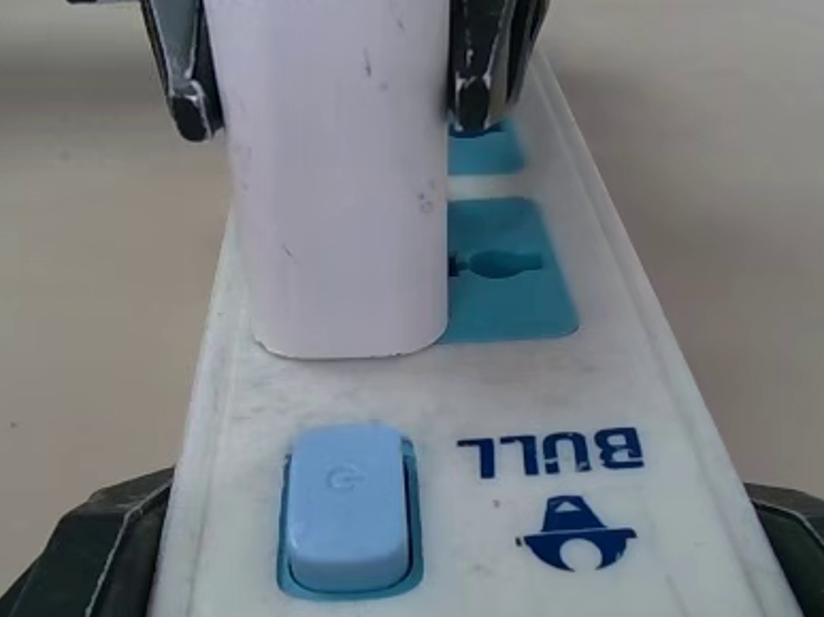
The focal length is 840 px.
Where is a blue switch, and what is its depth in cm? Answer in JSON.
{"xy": [348, 494], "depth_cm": 7.5}
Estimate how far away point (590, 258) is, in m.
0.108
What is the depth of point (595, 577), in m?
0.071
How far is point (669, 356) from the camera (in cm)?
9.3
